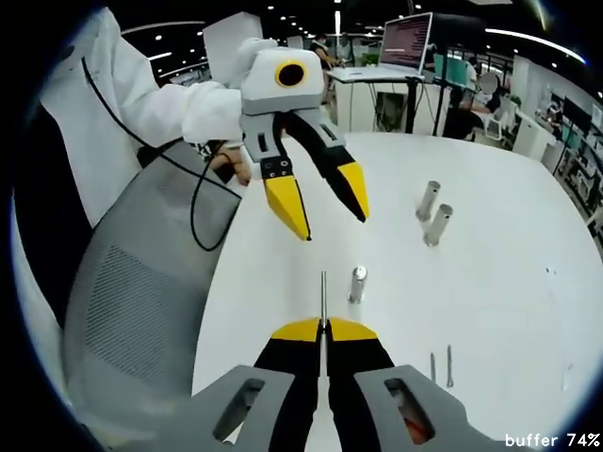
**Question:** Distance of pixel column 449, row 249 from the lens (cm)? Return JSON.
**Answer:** {"result_cm": 24.2}

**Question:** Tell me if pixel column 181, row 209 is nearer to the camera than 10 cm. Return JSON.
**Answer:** {"result": false}

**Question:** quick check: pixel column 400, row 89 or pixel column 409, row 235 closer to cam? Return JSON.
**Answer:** {"result": "pixel column 409, row 235"}

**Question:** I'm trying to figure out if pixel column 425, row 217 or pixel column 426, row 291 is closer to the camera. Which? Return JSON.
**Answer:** {"result": "pixel column 426, row 291"}

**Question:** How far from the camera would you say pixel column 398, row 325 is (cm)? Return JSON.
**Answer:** {"result_cm": 19.0}

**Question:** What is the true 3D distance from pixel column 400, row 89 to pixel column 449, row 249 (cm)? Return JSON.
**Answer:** {"result_cm": 189.9}

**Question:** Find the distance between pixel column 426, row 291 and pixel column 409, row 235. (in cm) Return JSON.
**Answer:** {"result_cm": 8.8}

